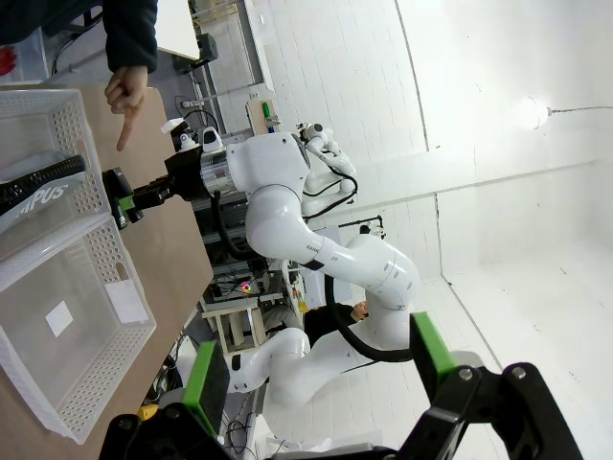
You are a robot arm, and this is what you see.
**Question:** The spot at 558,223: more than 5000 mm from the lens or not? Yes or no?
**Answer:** no

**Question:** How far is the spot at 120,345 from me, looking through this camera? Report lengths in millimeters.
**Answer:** 507 mm

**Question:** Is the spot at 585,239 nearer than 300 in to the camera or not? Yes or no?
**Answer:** yes

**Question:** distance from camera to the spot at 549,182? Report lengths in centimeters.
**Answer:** 345.1 cm

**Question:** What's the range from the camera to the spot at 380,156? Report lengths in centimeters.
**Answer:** 361.7 cm

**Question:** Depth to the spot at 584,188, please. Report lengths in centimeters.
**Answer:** 338.1 cm

